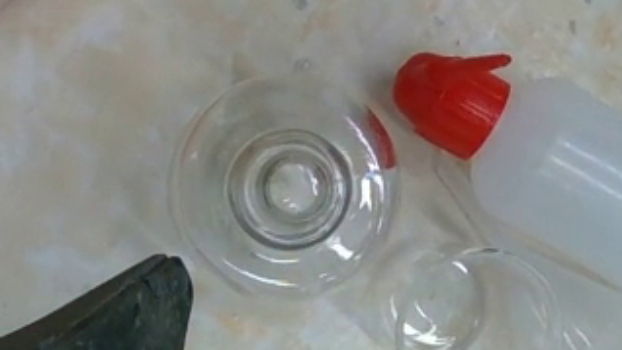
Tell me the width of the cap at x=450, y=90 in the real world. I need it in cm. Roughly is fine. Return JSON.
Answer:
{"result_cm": 4}
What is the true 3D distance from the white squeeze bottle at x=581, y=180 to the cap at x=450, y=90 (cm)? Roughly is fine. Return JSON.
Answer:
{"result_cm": 6}
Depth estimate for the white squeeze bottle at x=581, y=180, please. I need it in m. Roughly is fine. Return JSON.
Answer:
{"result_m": 0.31}
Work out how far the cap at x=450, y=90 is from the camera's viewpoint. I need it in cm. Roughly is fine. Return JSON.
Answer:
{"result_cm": 30}
